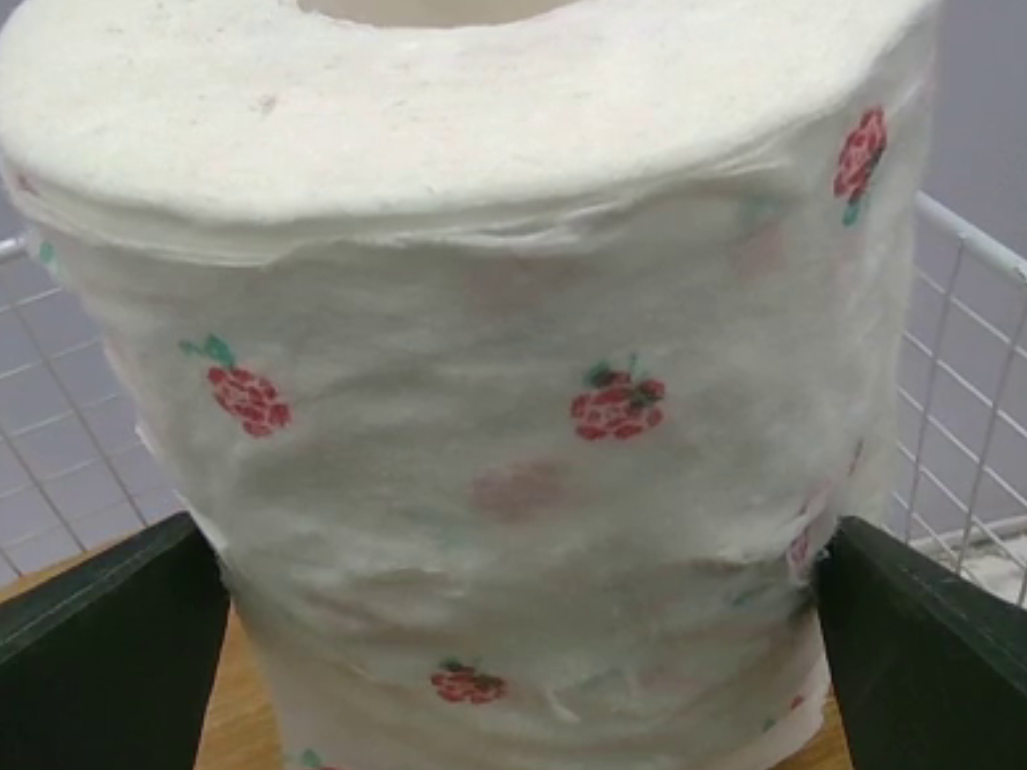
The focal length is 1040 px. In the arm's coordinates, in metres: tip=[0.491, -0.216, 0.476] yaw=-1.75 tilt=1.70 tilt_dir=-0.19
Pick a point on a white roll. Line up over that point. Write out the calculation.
White roll: at (469, 170)
Going straight down, the gripper lands at: (510, 545)
Error right in the image ≈ 0.007 m (measured in the arm's xy plane; from this camera angle, the point appears left of the landing spot)
Error up in the image ≈ -0.026 m (measured in the arm's xy plane; from this camera angle, the point appears above the landing spot)
Image right, in the arm's axes = (cos(yaw), sin(yaw)) = (cos(-1.75), sin(-1.75)) = (-0.178, -0.984)
Image up, in the arm's axes = (-sin(yaw), cos(yaw)) = (0.984, -0.178)
Move = error right * image right + error up * image up = 0.007 * (-0.178, -0.984) + (-0.026) * (0.984, -0.178) = (-0.027, -0.002) m
Goal = tip + move = (0.491, -0.216) + (-0.027, -0.002) = (0.464, -0.218) m
Length of the move = sqrt((-0.027)^2 + (-0.002)^2) = 0.027 m
Lined up to begin with (within 0.02 m)? 0.027 >= 0.02, so no
